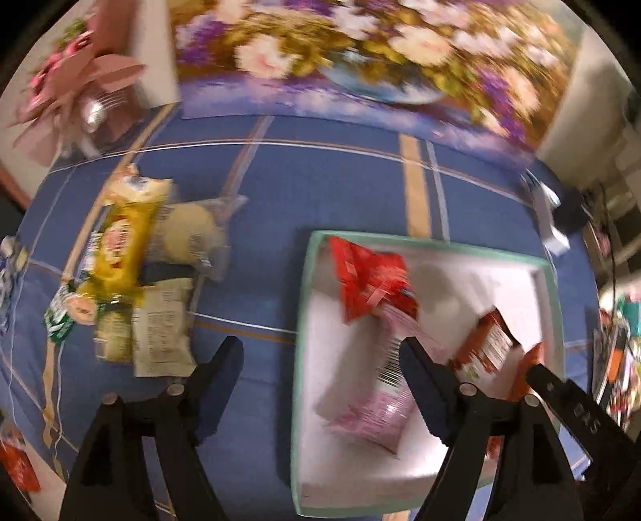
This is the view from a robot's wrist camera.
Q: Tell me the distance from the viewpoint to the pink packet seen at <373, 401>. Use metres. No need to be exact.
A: 0.14 m
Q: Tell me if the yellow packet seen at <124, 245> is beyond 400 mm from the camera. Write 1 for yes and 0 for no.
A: 0
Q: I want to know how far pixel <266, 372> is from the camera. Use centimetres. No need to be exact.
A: 18 cm
